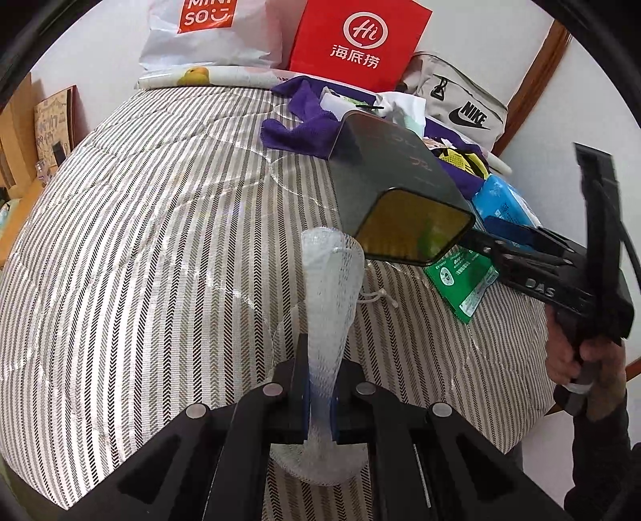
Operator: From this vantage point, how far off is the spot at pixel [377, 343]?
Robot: 5.5 inches
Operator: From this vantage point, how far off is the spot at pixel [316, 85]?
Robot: 11.6 inches
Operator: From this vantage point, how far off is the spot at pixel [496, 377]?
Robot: 6.0 inches
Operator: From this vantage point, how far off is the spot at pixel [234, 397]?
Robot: 4.0 inches
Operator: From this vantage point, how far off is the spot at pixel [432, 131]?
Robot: 14.7 inches
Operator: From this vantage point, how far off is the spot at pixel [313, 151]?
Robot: 8.6 inches
